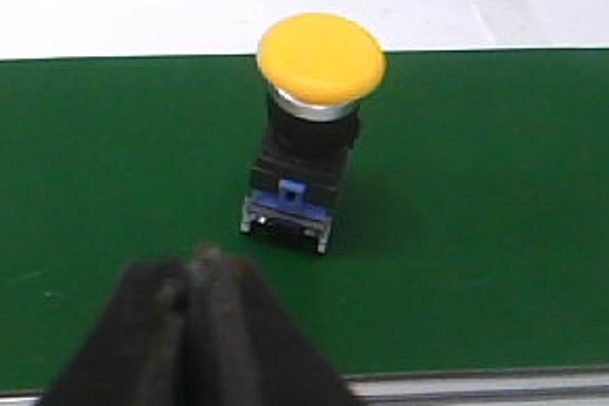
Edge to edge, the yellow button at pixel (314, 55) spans 1.5 inches.
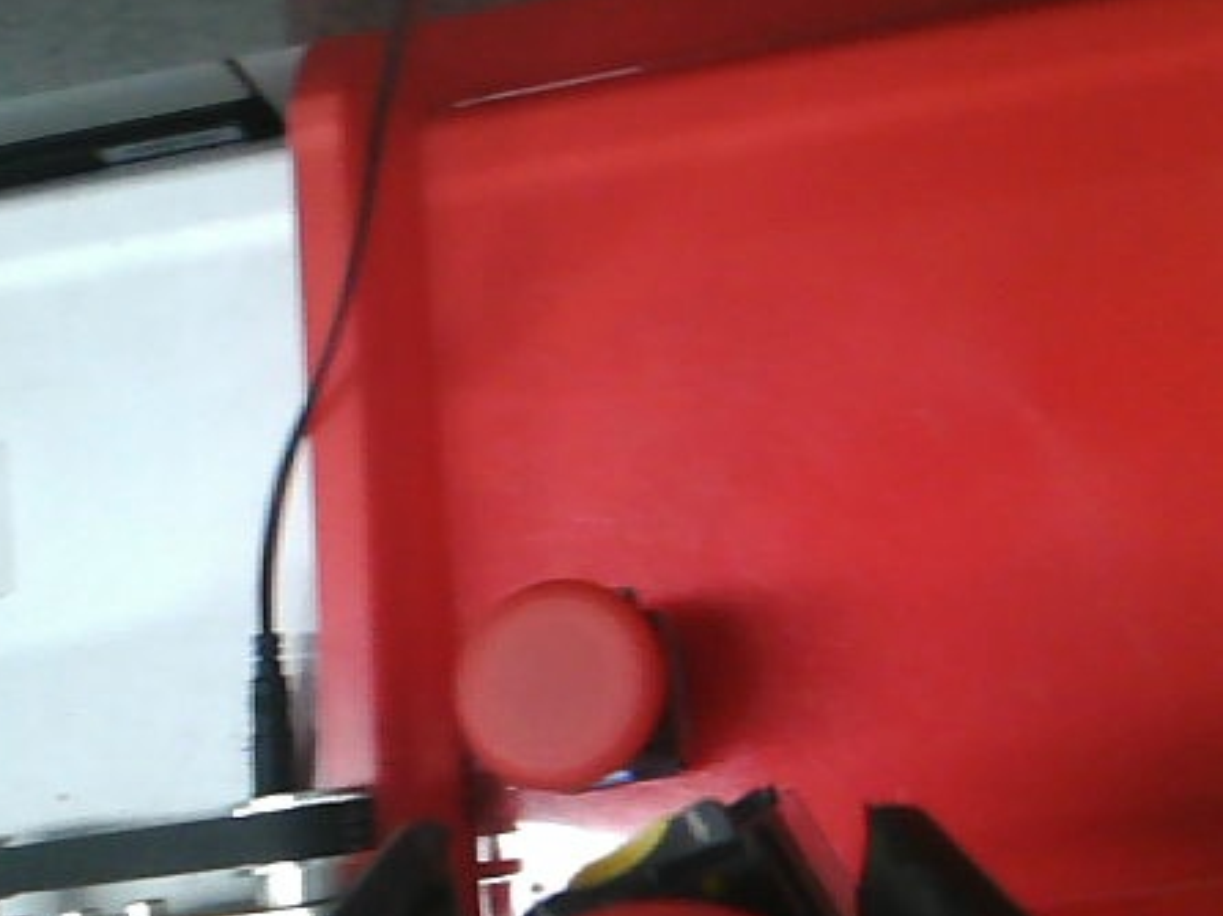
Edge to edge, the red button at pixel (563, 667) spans 1.5 inches.
